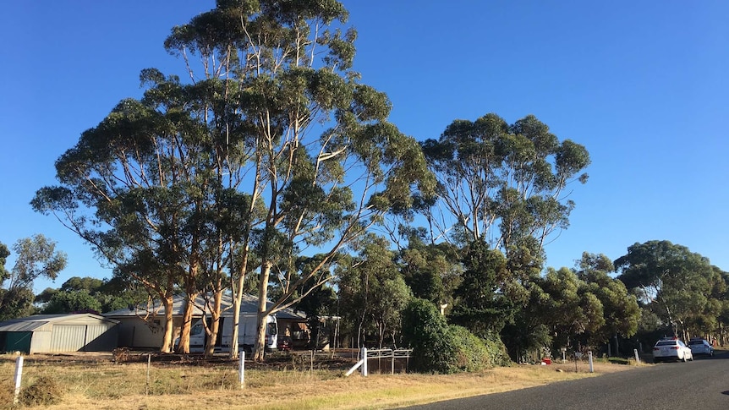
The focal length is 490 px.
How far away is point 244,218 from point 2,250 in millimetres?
33137

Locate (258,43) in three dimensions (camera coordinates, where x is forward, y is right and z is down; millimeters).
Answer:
(26219, -5652, -8602)

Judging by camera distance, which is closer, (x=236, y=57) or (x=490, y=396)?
(x=490, y=396)

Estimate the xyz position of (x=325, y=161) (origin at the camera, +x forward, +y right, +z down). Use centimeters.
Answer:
(2605, -208, -233)

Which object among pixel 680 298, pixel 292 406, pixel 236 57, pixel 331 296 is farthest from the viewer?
pixel 680 298

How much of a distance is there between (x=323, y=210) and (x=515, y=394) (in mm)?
11967

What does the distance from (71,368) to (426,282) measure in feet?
57.7

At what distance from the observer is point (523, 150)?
37.7 metres

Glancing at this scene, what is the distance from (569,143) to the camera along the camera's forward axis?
41.2 metres

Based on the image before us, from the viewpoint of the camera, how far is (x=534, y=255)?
34.4 metres

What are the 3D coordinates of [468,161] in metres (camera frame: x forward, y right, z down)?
(38.91, 8.19, -3.41)

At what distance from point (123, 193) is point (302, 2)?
13.1 meters

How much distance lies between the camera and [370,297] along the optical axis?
86.8 feet

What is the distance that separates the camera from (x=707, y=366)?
2389 cm

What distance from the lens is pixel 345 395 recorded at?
12672 millimetres

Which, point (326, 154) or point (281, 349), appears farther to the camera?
point (281, 349)

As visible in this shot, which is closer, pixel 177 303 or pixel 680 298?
pixel 177 303

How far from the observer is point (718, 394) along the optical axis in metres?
12.6

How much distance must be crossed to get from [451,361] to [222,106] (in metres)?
16.2

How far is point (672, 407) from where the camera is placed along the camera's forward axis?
1034 centimetres

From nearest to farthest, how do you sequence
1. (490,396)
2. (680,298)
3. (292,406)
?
(292,406) < (490,396) < (680,298)

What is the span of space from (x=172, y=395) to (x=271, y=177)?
14.0 meters

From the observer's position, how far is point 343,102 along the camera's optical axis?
76.3ft
